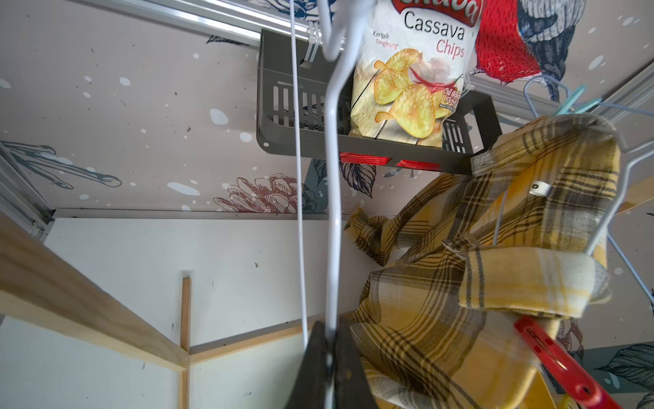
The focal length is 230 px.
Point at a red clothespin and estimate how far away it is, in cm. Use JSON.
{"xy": [573, 378], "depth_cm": 12.3}
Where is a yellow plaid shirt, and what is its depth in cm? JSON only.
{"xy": [446, 354], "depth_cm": 19.0}
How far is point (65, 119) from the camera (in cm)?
36.9
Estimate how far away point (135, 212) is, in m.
0.521
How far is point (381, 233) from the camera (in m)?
0.639
